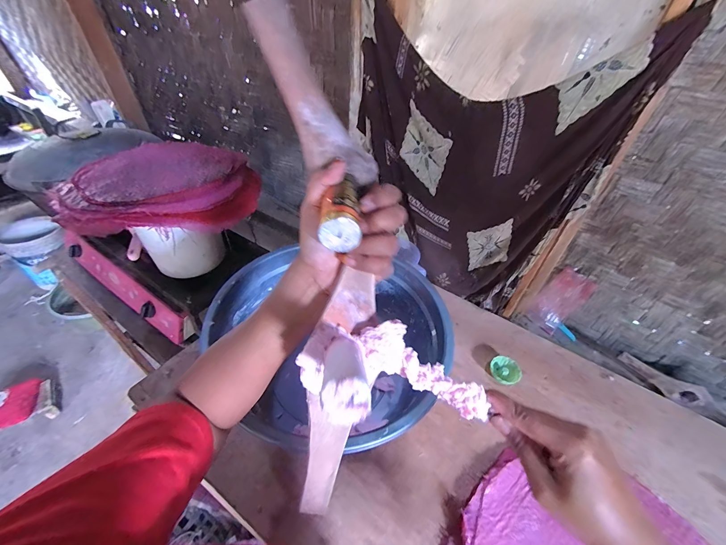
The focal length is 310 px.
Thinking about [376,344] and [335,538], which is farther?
[335,538]

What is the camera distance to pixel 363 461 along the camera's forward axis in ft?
1.768

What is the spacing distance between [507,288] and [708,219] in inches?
14.93

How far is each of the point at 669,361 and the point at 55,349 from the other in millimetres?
2577

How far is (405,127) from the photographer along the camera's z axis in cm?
68.7

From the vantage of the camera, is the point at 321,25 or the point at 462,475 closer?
the point at 462,475

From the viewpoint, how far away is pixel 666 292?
27.94 inches

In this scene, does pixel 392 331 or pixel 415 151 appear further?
pixel 415 151

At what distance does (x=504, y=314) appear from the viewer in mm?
877

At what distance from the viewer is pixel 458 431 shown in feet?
1.919

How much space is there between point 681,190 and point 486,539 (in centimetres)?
71.4

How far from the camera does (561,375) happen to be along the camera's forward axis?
27.31 inches

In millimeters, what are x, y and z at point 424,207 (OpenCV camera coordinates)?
(152, -161, 765)

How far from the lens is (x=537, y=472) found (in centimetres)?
25.1

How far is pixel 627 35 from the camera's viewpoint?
495 mm

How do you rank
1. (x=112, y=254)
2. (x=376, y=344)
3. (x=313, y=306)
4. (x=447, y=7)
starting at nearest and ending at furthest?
(x=376, y=344) < (x=313, y=306) < (x=447, y=7) < (x=112, y=254)

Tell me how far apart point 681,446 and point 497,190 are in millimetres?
614

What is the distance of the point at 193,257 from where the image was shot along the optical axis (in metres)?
0.884

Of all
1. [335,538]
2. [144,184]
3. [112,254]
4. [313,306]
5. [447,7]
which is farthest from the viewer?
[112,254]

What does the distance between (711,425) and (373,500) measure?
26.94 inches

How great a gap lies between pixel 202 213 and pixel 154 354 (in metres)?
0.520

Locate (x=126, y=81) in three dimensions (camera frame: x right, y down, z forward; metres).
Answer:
(-1.151, -0.931, 1.516)

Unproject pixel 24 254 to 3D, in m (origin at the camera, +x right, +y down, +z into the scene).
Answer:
(-1.986, -0.103, 1.826)
